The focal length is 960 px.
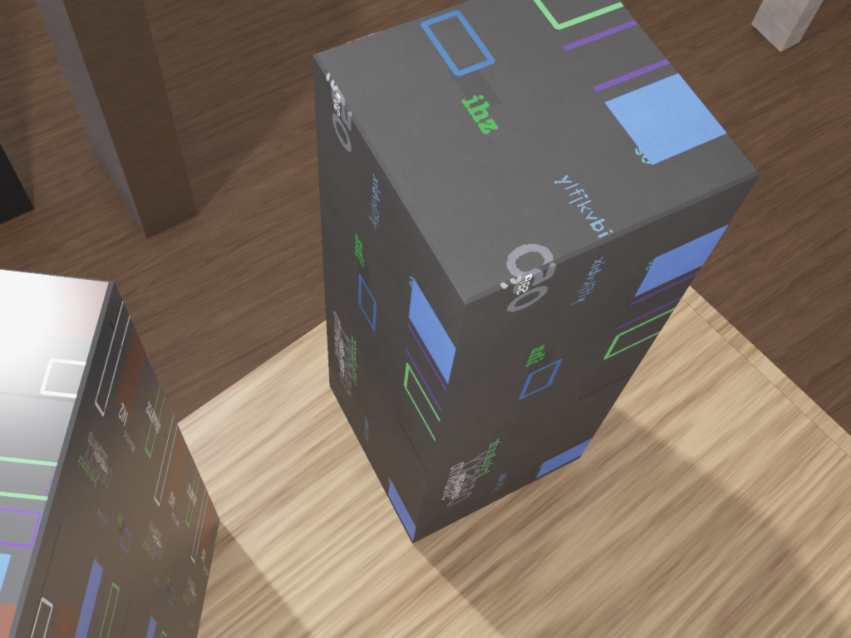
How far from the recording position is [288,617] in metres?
0.34

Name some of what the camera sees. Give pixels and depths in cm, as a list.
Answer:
- box [504, 236]: 19.4 cm

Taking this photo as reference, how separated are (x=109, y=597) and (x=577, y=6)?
174 mm

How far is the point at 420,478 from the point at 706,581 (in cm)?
13.1

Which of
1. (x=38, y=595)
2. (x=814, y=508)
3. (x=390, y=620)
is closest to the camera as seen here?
(x=38, y=595)

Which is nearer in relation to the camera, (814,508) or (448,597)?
(448,597)

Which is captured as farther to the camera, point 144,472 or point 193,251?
point 193,251

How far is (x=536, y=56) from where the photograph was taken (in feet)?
0.71

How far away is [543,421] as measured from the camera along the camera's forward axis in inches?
11.61

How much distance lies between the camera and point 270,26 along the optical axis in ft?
7.07

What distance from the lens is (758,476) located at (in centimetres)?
37.4

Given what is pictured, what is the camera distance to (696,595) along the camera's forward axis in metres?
0.35

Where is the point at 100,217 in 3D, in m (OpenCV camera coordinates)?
(-0.642, -0.201, 1.896)

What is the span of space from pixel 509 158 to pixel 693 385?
0.22 meters

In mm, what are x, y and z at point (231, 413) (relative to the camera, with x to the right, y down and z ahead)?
(-75, 37, 371)

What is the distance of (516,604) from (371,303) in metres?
0.15

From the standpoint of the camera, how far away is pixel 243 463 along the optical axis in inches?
14.26

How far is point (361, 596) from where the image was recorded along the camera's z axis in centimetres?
34.3
